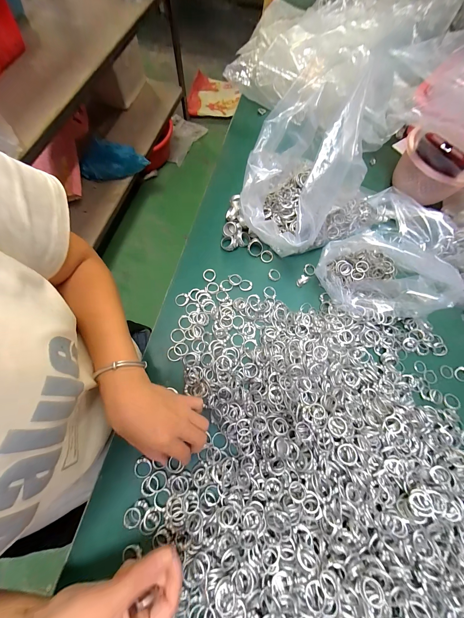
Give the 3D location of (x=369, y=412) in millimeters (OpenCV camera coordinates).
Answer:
(184, 139, 311)

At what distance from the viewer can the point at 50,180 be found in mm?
246

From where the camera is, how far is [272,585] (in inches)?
9.58

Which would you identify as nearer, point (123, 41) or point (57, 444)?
point (57, 444)

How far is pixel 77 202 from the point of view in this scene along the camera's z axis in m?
1.017

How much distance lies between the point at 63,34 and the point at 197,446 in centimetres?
130.9

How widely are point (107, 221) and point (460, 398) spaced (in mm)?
1247

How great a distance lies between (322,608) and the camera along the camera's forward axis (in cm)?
23.4

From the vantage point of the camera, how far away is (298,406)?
29.9 cm

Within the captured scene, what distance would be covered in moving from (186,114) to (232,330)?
1.631 metres

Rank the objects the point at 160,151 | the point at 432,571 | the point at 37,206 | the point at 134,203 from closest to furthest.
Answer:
the point at 37,206 < the point at 432,571 < the point at 160,151 < the point at 134,203

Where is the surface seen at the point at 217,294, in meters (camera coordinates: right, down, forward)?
(-0.023, -0.024, 0.384)

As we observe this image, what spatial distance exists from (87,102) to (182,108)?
1.647 feet

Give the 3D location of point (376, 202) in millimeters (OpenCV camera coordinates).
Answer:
(281, -207, 453)

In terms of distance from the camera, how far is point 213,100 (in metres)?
1.414

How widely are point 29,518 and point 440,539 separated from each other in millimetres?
406

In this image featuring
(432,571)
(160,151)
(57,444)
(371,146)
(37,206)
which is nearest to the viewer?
(57,444)

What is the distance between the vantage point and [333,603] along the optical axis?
0.791 feet

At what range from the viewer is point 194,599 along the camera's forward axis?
255mm

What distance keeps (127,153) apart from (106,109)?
1.557 ft

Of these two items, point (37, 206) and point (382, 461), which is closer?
point (37, 206)

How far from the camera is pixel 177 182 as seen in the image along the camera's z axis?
4.400 ft

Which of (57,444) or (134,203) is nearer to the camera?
(57,444)
